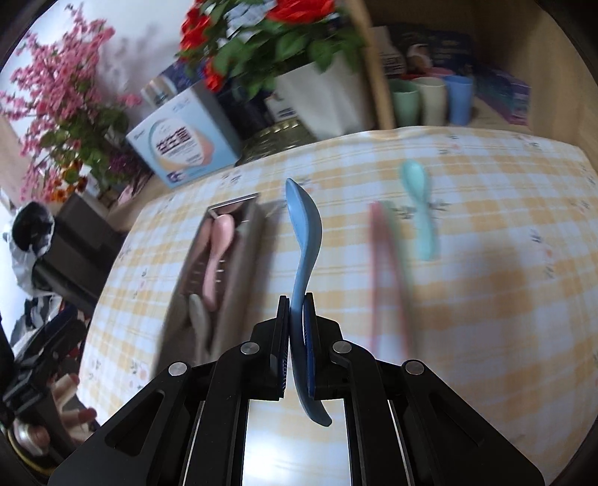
(1) how far away is the blue spoon located at (305,239) from the steel utensil tray located at (247,224)
Reply in plain English.
Solution: I get 16.9 centimetres.
(2) distance camera pixel (250,408)
Reply in plain English.
Solution: It's roughly 18.7 centimetres from the lens.
(3) I want to know how far the mint spoon located at (417,194) is from the camera. Reply in plain English.
Solution: Looks like 25.4 centimetres.
(4) closer one? the steel utensil tray located at (247,224) / the blue spoon located at (305,239)
Reply in plain English.
Solution: That's the blue spoon.
(5) Estimate the distance between the camera and pixel (269,337). Reply in plain English.
Solution: 9.0 centimetres, roughly.
(6) Estimate, in the real 3D scene, the distance from the mint spoon located at (417,194) to pixel (345,300). Reply in plain English.
Solution: Around 15.9 centimetres.
(7) What's the z-distance of pixel (158,188) from the camera? Reply in plain English.
Solution: 71.7 centimetres or so.
(8) camera to pixel (176,268) distance pls
Reply in plain English.
Solution: That's 35.1 centimetres.
